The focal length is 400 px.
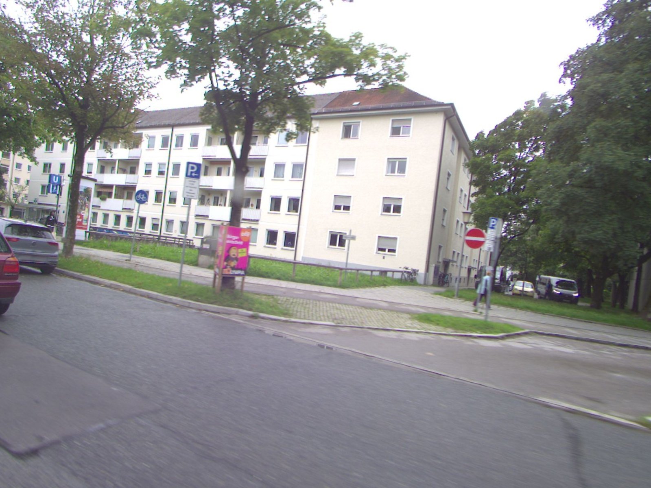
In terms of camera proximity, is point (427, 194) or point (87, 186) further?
point (427, 194)

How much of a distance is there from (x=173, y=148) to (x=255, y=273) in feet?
101

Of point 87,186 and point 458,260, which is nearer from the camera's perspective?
point 87,186

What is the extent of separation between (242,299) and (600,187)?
14005 millimetres

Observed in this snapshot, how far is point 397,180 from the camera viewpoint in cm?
3099

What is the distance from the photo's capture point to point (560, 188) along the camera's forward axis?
16.6m

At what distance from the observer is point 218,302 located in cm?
950

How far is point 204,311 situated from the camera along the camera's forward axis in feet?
29.6

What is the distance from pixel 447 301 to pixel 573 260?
1588 cm

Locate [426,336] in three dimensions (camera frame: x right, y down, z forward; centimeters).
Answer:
(235, 210, 950)

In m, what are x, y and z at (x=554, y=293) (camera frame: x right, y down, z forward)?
(18.65, 3.89, 33.90)

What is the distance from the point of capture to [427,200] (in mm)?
29872

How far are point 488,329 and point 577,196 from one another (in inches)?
295

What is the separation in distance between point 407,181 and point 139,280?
23.2 m

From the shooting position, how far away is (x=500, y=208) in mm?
26327

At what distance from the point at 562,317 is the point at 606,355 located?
7270 mm

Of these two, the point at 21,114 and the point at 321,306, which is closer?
the point at 321,306

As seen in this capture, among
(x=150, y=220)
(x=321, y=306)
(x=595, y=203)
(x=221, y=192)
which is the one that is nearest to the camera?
(x=321, y=306)

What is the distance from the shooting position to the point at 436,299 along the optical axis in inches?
697

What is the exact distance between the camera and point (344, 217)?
32718 mm

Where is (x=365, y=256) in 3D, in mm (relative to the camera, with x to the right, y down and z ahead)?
(3073, 984, 31667)

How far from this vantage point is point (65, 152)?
51.5m

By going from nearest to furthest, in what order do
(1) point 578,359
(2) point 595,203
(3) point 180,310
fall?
(3) point 180,310 → (1) point 578,359 → (2) point 595,203
